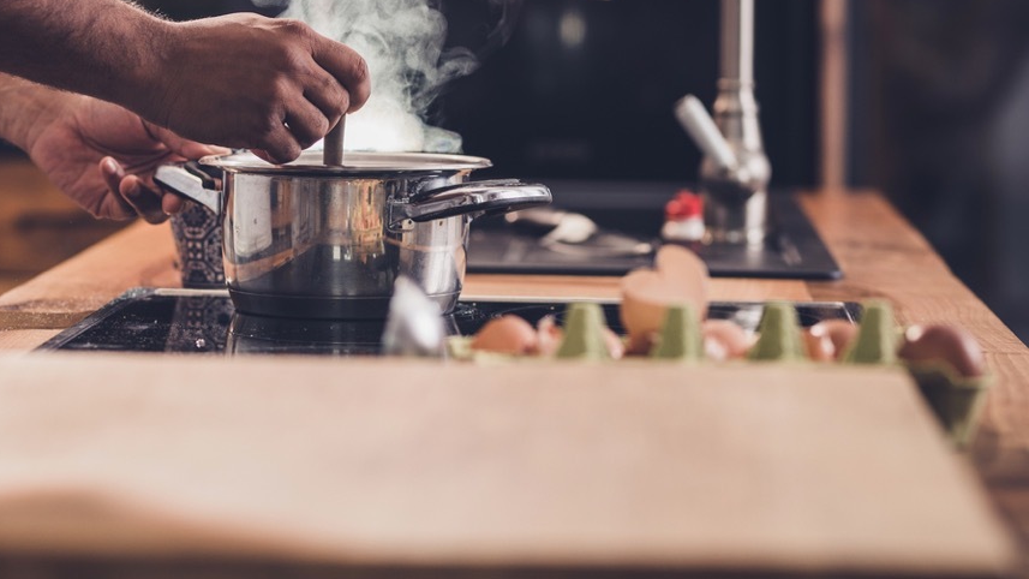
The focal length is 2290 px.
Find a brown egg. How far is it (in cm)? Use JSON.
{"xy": [663, 290], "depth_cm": 134.0}
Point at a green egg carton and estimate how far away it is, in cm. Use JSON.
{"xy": [772, 348], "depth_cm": 125.0}
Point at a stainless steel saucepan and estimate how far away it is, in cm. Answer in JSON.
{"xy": [345, 226], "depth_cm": 149.6}
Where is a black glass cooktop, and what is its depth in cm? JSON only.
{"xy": [294, 334], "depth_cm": 149.3}
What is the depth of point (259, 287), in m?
1.53
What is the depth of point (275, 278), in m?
1.52
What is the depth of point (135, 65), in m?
1.46
